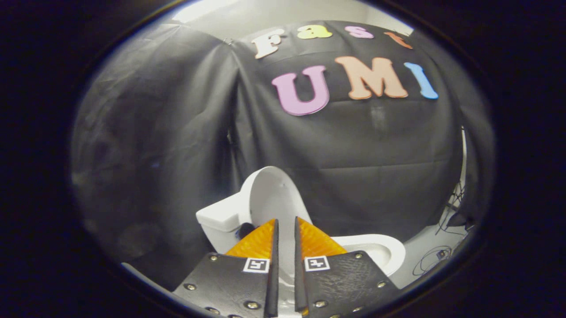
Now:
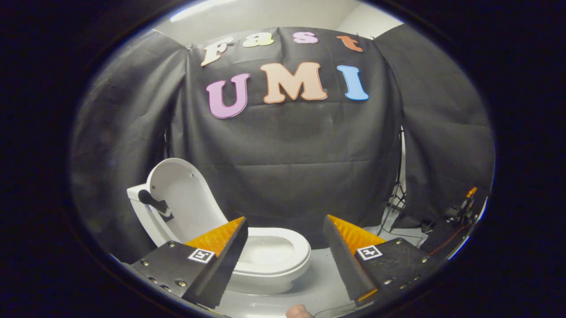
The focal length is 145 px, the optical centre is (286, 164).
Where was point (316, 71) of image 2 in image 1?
[391, 67]
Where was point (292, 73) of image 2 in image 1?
[370, 68]
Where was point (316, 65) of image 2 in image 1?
[388, 61]
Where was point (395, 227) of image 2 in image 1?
[449, 225]
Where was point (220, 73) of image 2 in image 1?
[286, 65]
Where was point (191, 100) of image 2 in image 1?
[254, 96]
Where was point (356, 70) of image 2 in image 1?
[420, 67]
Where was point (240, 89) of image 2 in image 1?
[317, 82]
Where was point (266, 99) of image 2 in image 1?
[351, 94]
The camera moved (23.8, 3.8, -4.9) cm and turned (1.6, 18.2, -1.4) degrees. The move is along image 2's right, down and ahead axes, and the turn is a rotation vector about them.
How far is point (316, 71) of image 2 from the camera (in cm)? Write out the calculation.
Match in image 1: (391, 67)
Lens distortion: too large to triangulate
Estimated depth ~ 68.0 cm
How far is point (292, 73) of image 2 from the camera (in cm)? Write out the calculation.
Match in image 1: (370, 68)
Lens distortion: too large to triangulate
Estimated depth ~ 69.1 cm
